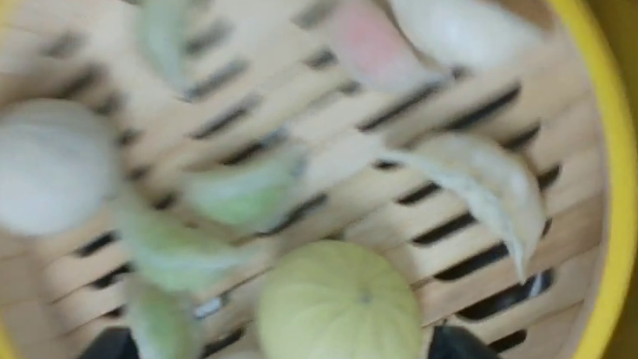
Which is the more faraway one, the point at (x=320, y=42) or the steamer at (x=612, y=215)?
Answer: The point at (x=320, y=42)
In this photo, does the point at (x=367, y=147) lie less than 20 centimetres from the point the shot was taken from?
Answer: No
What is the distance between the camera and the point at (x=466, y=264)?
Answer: ~29.1 centimetres
